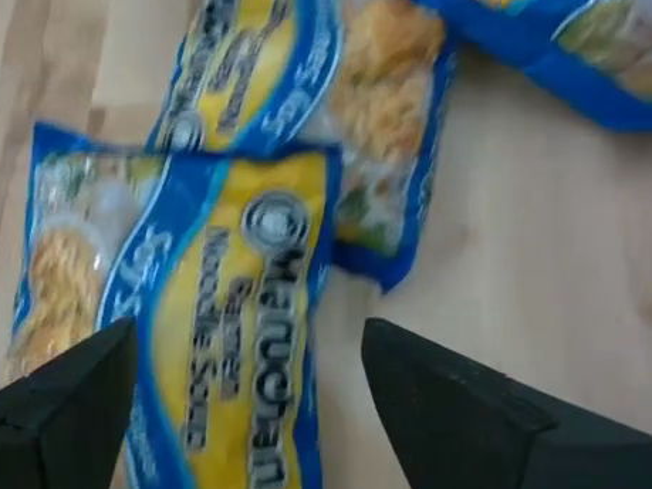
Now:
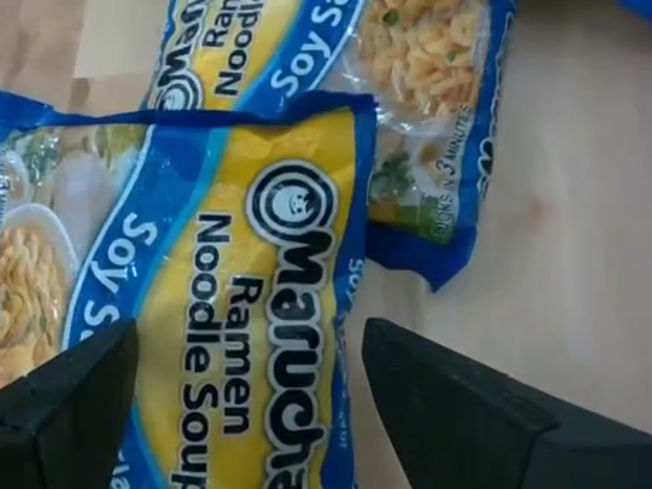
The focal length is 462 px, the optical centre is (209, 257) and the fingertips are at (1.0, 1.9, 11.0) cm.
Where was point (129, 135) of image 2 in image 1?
[151, 165]
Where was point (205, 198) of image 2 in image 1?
[210, 216]
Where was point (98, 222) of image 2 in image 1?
[126, 232]
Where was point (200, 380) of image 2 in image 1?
[204, 355]
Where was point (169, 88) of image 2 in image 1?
[177, 122]
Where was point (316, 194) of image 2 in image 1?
[294, 216]
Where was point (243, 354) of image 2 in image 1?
[237, 336]
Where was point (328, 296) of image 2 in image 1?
[302, 295]
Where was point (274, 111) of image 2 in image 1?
[264, 149]
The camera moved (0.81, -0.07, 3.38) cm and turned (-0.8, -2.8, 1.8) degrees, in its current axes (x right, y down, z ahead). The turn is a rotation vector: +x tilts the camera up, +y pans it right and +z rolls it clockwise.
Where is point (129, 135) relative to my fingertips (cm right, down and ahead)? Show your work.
Match in image 1: (151, 165)
Lens distortion: small
With the camera's turn undone = (151, 165) rotated by (0.8, 2.8, -1.8) degrees = (171, 160)
Parallax in x = 171 - 129 = 42 px
Pixels from centre = 171 - 209 = -38 px
Depth = (focal length · move right - pixels from centre · move ahead) / parallax = (462 · 0.81 - (-38) · 3.38) / 42 = (374.22 - (-128.44)) / 42 = 502.66 / 42 = 12.0 cm
Right of the camera = (x - centre x) · depth / focal length = (129 - 209) · 12.0 / 462 = -2.1 cm
Down from the camera = (y - centre y) · depth / focal length = (135 - 257) · 12.0 / 462 = -3.2 cm
Offset = (right, down, depth) - fingertips = (-2.1, -3.2, 12.0) - (1.0, 1.9, 11.0) = (-3.1, -5.1, 1.0) cm
If I closed now, would that point be between the fingertips? no
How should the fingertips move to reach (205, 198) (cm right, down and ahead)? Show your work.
Match in image 1: (210, 216)
Lens distortion: small
With the camera's turn undone = (210, 216) rotated by (0.8, 2.8, -1.8) degrees = (231, 209)
Parallax in x = 231 - 205 = 26 px
Pixels from centre = 231 - 209 = 22 px
Depth = (focal length · move right - pixels from centre · move ahead) / parallax = (462 · 0.81 - 22 · 3.38) / 26 = (374.22 - 74.36) / 26 = 299.86 / 26 = 11.5 cm
Right of the camera = (x - centre x) · depth / focal length = (205 - 209) · 11.5 / 462 = -0.1 cm
Down from the camera = (y - centre y) · depth / focal length = (198 - 257) · 11.5 / 462 = -1.5 cm
Offset = (right, down, depth) - fingertips = (-0.1, -1.5, 11.5) - (1.0, 1.9, 11.0) = (-1.1, -3.4, 0.5) cm
If I closed now, would that point be between the fingertips? no
